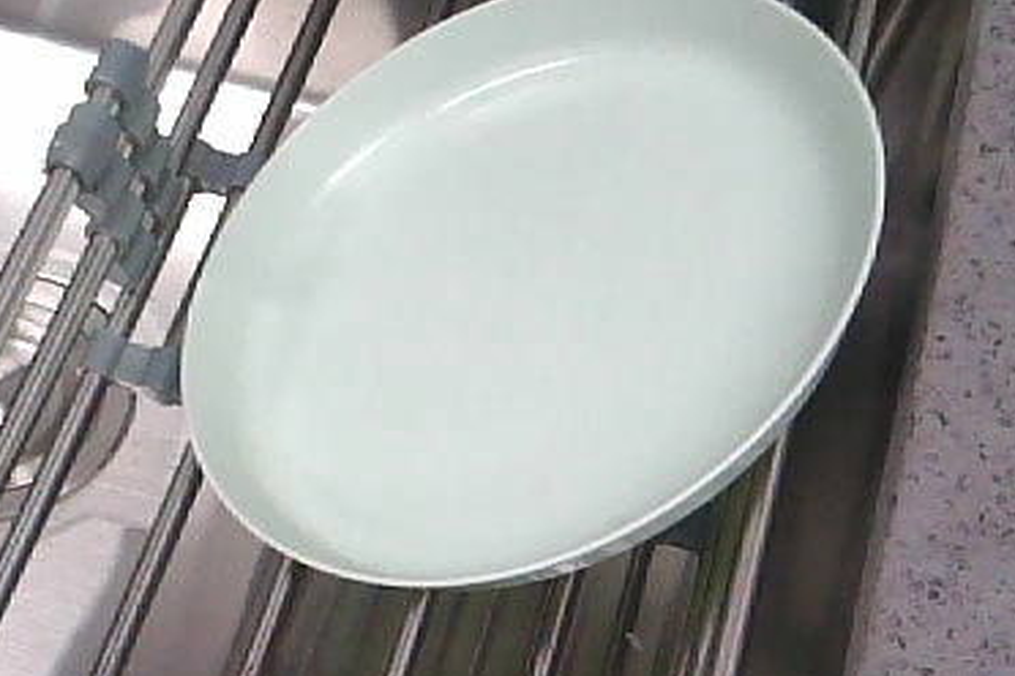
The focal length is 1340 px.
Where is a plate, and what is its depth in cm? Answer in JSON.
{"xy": [538, 282], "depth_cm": 35.6}
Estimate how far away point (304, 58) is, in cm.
41.9
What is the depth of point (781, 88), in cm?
33.4
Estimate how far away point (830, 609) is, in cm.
28.3
